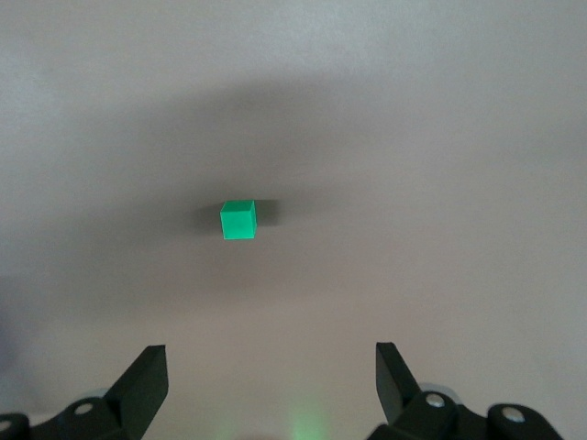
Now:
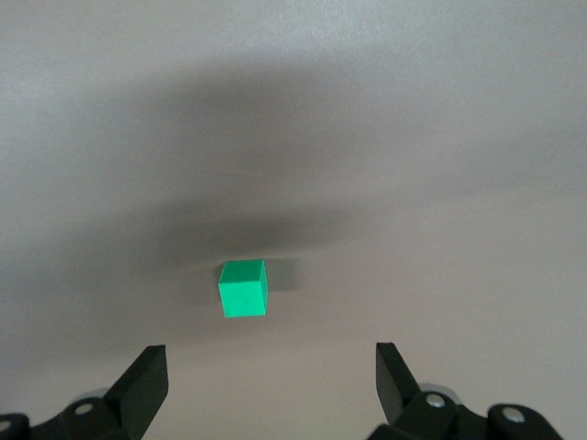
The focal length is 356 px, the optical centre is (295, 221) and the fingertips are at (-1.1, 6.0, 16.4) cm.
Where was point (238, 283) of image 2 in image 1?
[235, 212]
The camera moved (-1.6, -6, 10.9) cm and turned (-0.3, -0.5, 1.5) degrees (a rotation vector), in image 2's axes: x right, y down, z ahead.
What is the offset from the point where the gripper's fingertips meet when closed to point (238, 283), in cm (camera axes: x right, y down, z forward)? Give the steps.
In image 1: (235, 212)
Lens distortion: small
Without the rotation = (235, 212) rotated by (0.3, 0.5, -1.5) degrees = (238, 212)
Parallax in y = 212 - 283 = -71 px
Pixels from centre = 212 - 221 = -9 px
Depth = (focal length · move down - pixels from centre · move ahead) / parallax = (356 · (-6) - (-9) · 10.9) / (-71) = (-2136 - (-98.1)) / (-71) = -2037.9 / (-71) = 28.7 cm
Right of the camera = (x - centre x) · depth / focal length = (238 - 295) · 28.7 / 356 = -4.6 cm
Down from the camera = (y - centre y) · depth / focal length = (283 - 221) · 28.7 / 356 = 5.0 cm
Offset = (right, down, depth) - fingertips = (-4.6, 5.0, 28.7) - (-1.1, 6.0, 16.4) = (-3.5, -1.0, 12.3) cm
Between the fingers? no
